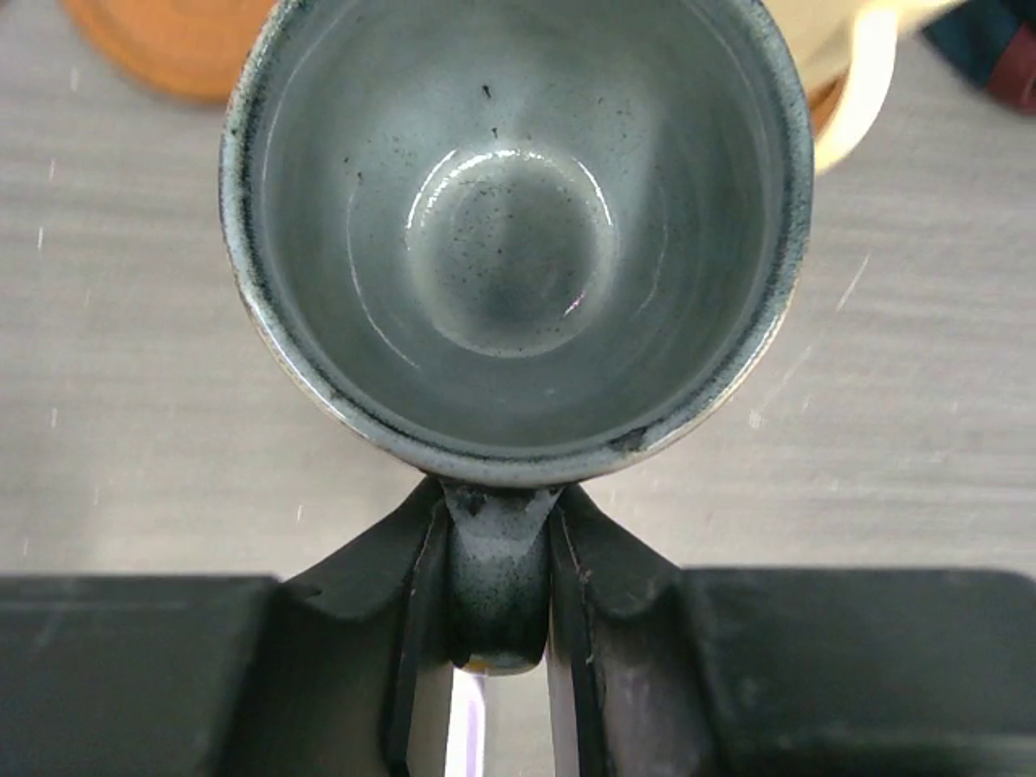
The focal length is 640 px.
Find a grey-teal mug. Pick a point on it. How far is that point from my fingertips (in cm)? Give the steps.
Where the fingertips would meet: pixel (500, 472), depth ≈ 14.9 cm
Grey-teal mug: pixel (515, 219), depth ≈ 12.7 cm
Forward = object depth - fingertip depth = 12.7 - 14.9 = -2.2 cm
Right of the fingertips ≈ 0.3 cm
Down from the fingertips ≈ -5.3 cm
Distance = √(forward² + right² + down²) = √((-2.2)² + 0.3² + (-5.3)²) = 5.7 cm
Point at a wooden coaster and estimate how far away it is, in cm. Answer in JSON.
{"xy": [185, 47], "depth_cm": 24.3}
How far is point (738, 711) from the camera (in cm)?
3.1
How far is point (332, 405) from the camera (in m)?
0.087
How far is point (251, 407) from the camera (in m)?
0.263
